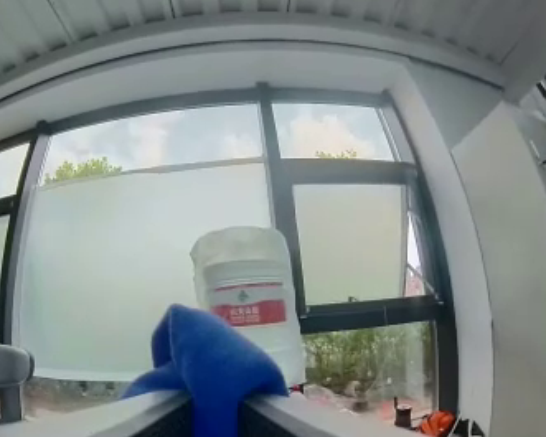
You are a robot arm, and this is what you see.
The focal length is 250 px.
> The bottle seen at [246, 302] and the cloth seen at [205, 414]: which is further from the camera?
The bottle.
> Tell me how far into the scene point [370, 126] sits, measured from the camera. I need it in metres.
~1.795 m.
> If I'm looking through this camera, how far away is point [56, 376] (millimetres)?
~865 mm.
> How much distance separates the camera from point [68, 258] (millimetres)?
~1150 mm.
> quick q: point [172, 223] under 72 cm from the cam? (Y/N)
N.
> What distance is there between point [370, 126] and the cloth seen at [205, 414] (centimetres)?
~201.0 cm.
